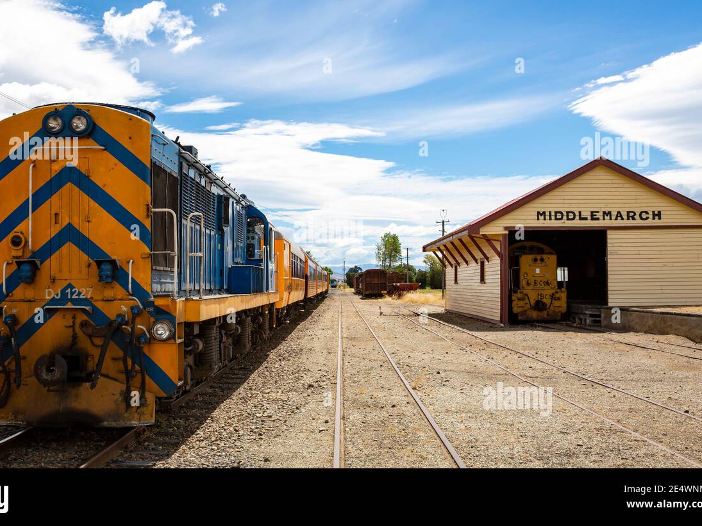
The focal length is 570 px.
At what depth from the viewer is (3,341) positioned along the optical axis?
17.5ft

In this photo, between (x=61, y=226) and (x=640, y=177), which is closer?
(x=61, y=226)

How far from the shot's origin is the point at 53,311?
5.49m

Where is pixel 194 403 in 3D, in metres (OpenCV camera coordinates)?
(-1.99, 1.80, 7.23)

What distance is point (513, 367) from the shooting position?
10.8 meters

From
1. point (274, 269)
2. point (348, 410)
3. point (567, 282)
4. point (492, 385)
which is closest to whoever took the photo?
point (348, 410)

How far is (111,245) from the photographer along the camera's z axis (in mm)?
5709

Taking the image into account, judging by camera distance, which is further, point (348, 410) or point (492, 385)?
point (492, 385)

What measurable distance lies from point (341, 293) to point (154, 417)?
67039 mm

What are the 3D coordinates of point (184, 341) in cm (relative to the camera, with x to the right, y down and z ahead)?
(-183, 86, 625)

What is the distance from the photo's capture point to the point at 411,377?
975 cm

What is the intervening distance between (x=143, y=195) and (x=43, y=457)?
8.60ft

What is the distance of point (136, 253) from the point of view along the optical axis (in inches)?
224

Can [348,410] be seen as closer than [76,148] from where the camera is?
No

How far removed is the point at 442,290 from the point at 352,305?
1352cm

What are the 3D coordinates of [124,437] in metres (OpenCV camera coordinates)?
(-2.10, 1.62, 5.26)

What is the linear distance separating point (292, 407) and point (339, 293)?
65880 mm

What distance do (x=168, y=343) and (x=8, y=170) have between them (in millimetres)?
2511

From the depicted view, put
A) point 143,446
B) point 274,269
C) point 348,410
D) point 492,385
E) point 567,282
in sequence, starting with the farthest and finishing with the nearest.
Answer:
1. point 567,282
2. point 274,269
3. point 492,385
4. point 348,410
5. point 143,446

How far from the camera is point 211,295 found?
806cm

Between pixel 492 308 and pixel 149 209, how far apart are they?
57.5 ft

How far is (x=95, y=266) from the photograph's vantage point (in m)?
5.64

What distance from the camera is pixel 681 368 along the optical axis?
10621 millimetres
